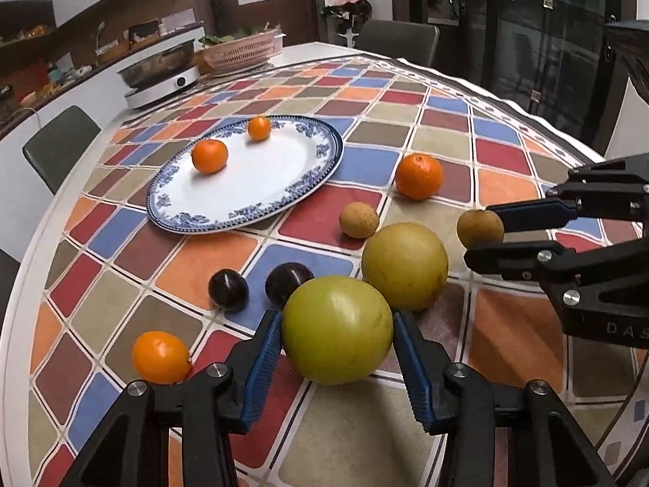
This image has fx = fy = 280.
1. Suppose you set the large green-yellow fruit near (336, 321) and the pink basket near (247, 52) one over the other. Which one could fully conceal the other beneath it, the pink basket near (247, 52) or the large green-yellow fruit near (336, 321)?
the pink basket
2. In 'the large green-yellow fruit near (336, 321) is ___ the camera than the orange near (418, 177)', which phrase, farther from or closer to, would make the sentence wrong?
farther from
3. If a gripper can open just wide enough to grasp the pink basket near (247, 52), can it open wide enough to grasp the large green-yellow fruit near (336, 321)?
yes
